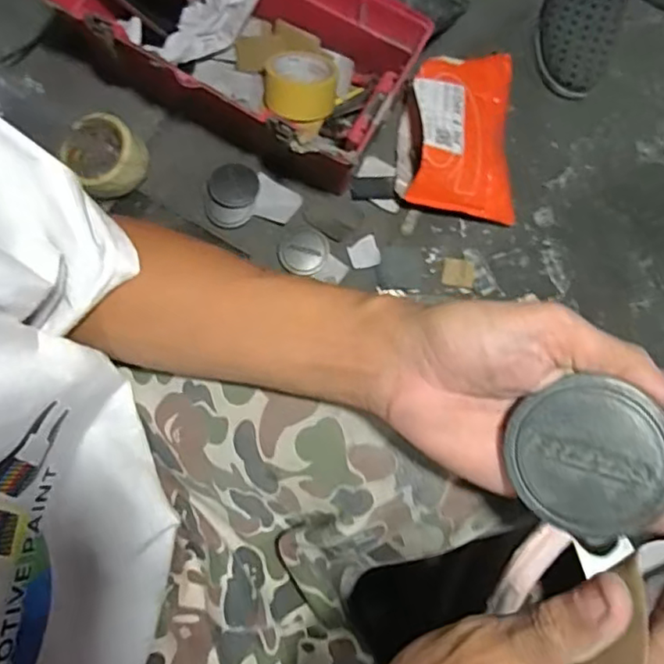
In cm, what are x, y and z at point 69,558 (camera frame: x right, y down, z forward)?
(-15.2, 13.0, 35.3)

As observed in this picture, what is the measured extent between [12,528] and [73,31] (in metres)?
0.77

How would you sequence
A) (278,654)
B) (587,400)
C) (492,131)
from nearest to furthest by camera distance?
(587,400) → (278,654) → (492,131)

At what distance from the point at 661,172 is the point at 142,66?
0.74m

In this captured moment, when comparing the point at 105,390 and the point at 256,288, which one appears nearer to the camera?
the point at 256,288

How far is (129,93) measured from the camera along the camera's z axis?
84.3 cm

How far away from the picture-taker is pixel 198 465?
0.39 meters

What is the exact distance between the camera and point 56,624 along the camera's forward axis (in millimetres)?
349

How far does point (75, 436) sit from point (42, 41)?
748 mm

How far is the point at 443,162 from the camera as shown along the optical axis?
738 millimetres

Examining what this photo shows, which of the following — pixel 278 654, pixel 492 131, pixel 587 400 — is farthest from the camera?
pixel 492 131

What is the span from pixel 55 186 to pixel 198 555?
0.28 metres

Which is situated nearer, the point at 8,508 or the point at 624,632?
the point at 624,632

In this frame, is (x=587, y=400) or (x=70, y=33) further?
(x=70, y=33)

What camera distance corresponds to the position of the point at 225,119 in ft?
2.65

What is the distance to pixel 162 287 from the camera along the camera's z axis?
0.33m

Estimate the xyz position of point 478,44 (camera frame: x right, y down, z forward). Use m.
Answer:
(0.213, -0.419, 0.838)

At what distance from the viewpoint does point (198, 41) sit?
2.549ft

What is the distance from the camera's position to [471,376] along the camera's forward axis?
252 mm

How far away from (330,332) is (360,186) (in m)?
0.55

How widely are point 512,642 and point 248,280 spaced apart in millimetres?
200

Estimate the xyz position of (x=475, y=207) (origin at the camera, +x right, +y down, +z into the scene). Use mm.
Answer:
(188, -164, 771)

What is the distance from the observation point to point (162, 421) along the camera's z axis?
0.38 m
